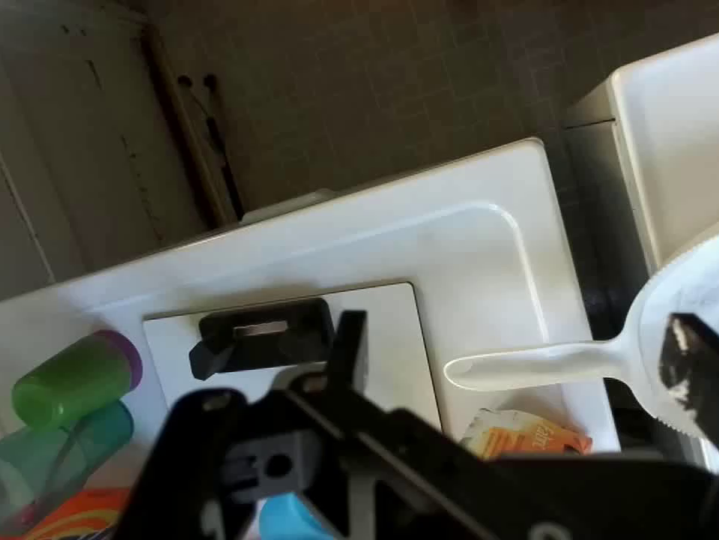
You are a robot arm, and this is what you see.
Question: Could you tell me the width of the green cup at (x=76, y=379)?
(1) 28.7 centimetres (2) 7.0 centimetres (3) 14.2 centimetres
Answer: (2)

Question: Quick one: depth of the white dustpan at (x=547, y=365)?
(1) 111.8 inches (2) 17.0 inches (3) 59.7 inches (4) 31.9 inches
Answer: (2)

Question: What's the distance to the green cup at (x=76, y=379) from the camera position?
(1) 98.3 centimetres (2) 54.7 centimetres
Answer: (2)

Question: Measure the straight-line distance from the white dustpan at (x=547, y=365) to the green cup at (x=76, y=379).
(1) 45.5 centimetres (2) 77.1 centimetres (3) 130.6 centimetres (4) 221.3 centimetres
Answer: (1)

